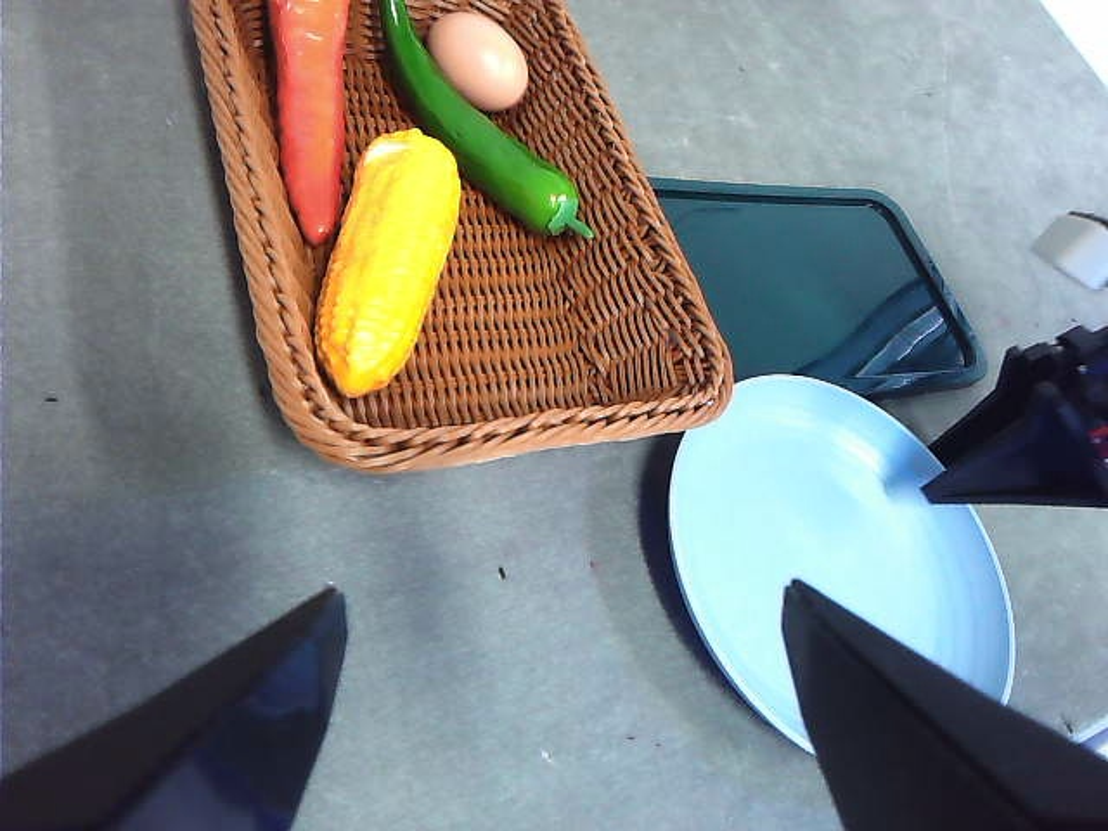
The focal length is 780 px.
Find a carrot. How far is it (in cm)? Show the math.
Location: (312, 103)
Opposite edges: (277, 122), (343, 122)
Apparent size = 343 − 277 = 66 px
Actual size ≈ 2.8 cm
Distance from the camera = focal length × actual size / apparent size = 780 × 2.8 / 66 = 33.1 cm
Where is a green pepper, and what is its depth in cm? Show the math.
Location: (483, 137)
Opposite edges: (384, 34), (565, 230)
Apparent size = √((565 − 384)² + (230 − 34)²) = 267 px
Actual size ≈ 14.0 cm
Distance from the camera = focal length × actual size / apparent size = 780 × 14.0 / 267 = 40.9 cm
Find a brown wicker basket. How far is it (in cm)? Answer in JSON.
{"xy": [501, 442], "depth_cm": 29.1}
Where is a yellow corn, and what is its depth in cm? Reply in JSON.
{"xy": [390, 260], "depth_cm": 31.6}
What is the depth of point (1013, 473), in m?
0.389
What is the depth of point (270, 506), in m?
0.310
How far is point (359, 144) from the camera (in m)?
0.401
